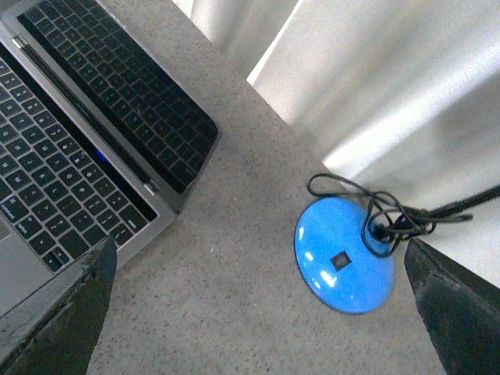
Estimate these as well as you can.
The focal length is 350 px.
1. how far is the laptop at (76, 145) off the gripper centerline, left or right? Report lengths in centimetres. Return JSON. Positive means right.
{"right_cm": -16.1}
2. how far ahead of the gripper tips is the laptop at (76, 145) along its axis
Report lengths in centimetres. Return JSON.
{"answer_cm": 24.3}
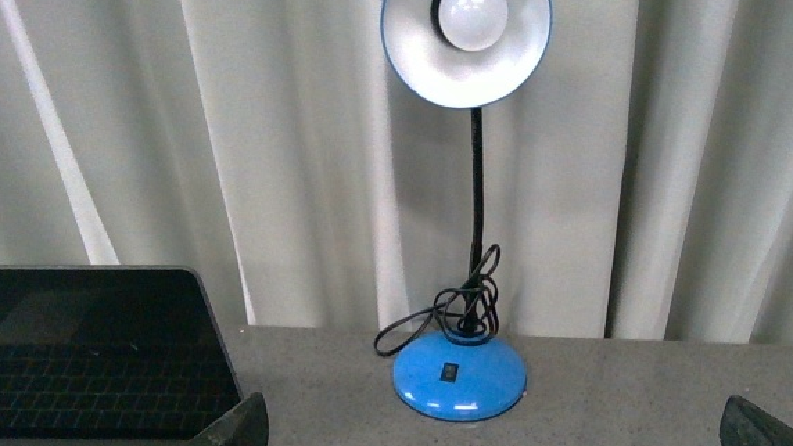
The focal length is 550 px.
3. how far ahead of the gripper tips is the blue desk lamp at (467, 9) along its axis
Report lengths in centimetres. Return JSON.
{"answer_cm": 34.3}
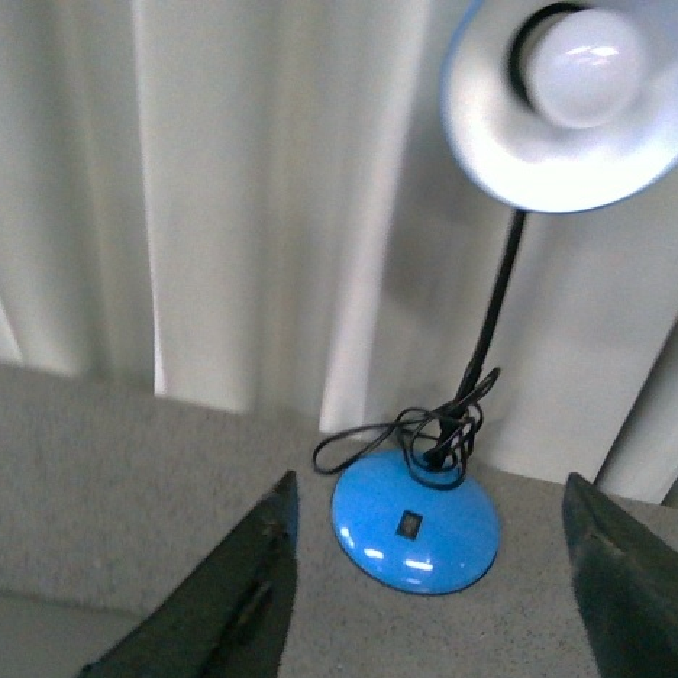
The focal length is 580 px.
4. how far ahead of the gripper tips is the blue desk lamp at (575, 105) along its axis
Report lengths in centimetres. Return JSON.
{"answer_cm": 20.2}
